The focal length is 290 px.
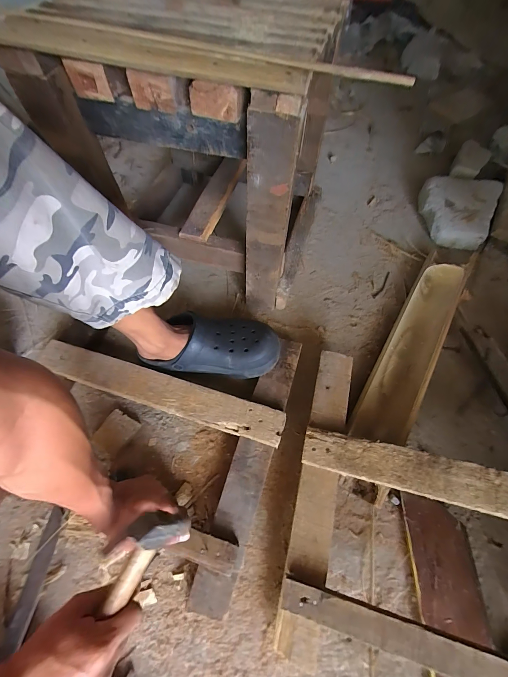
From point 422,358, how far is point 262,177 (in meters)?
0.47

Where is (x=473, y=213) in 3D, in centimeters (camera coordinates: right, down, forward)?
(54.2, -31.0, 71.2)

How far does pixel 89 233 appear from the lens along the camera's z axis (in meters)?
0.25

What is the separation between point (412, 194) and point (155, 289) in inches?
34.60

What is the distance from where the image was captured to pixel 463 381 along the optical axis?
23.22 inches

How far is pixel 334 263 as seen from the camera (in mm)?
718

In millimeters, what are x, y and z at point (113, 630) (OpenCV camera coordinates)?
(-134, 280, 276)

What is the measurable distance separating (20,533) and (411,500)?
0.63 m

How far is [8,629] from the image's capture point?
1.312 ft

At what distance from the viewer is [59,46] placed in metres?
0.30

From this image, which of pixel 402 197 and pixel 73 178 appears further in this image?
pixel 402 197

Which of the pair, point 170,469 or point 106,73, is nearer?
point 106,73

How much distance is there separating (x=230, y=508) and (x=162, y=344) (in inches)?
10.86

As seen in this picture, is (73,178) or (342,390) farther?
(342,390)

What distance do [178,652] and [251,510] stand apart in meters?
0.21

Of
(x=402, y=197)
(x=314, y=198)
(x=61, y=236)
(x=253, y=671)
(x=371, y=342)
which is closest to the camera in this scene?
(x=61, y=236)

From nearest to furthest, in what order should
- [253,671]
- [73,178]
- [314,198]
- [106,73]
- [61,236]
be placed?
1. [73,178]
2. [61,236]
3. [106,73]
4. [253,671]
5. [314,198]

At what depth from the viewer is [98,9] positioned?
0.36 meters

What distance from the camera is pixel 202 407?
0.49 m

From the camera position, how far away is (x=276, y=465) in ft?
1.67

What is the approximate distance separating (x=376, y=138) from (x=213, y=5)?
83.4 cm

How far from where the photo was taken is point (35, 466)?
0.24 meters

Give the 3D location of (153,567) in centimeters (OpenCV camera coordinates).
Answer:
(-15.4, 35.0, 44.0)
